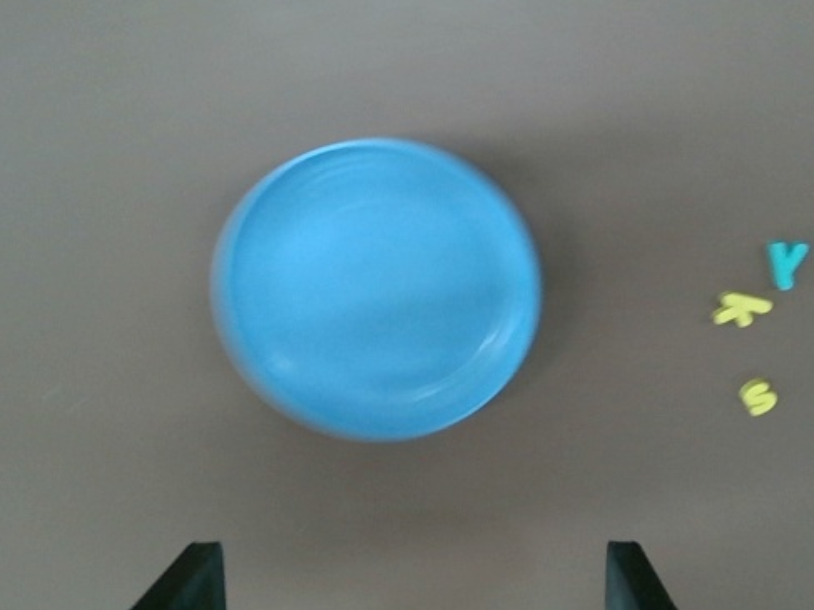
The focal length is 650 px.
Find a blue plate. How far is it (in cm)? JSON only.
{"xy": [376, 279], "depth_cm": 42.0}
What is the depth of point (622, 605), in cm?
13.4
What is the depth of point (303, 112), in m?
0.389
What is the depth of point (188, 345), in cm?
43.9
